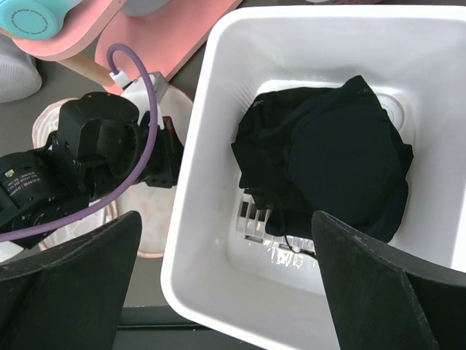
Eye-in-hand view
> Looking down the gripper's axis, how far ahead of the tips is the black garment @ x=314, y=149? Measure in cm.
15.0 centimeters.
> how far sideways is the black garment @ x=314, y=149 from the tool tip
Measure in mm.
Right 97 millimeters.
